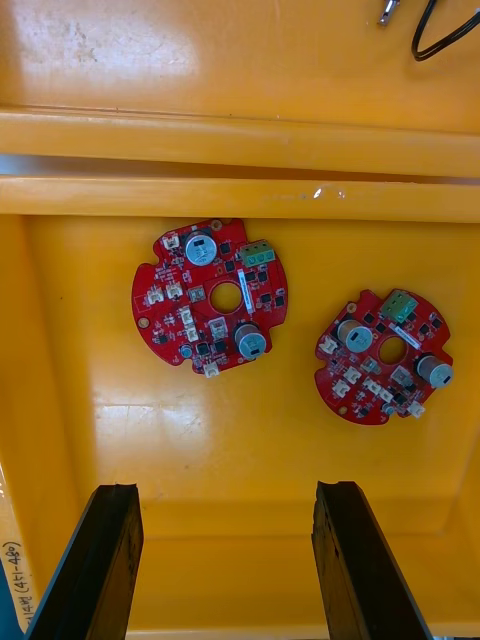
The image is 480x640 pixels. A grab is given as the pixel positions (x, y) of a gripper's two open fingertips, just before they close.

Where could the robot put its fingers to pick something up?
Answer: [[338, 421], [451, 340]]

